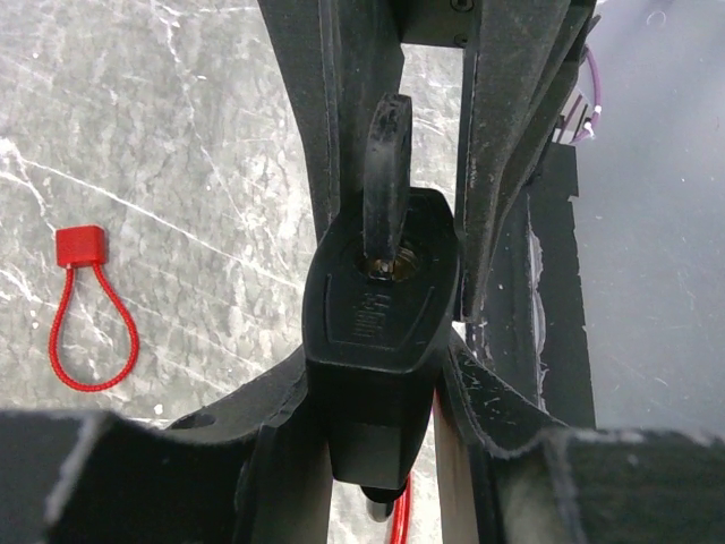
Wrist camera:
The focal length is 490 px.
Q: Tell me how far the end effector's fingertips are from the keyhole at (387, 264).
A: About 2.4 in
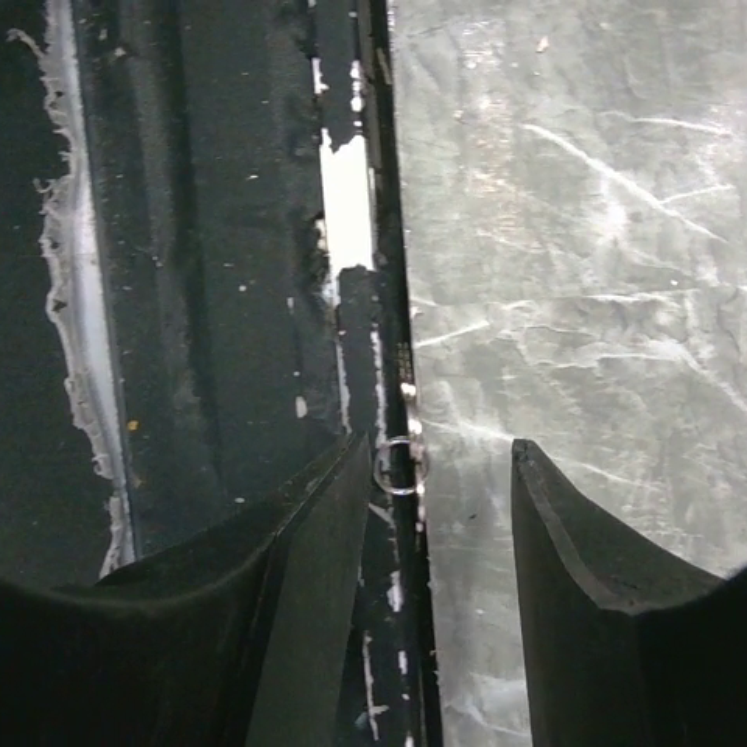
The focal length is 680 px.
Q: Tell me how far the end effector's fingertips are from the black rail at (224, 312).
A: About 2.3 in
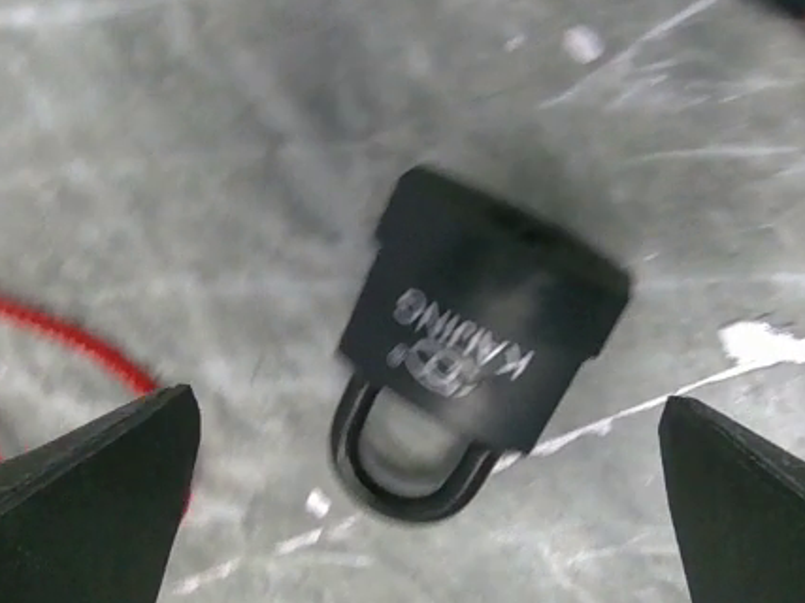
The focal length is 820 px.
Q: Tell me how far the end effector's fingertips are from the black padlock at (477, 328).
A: About 1.3 in
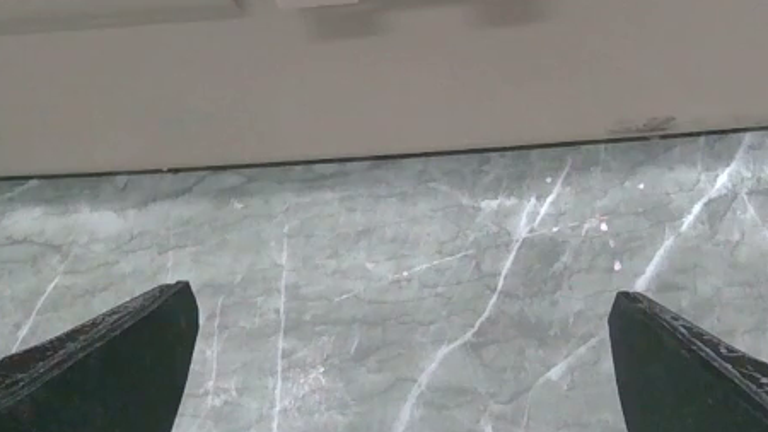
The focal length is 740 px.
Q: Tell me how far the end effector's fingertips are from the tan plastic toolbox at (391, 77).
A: About 4.2 in
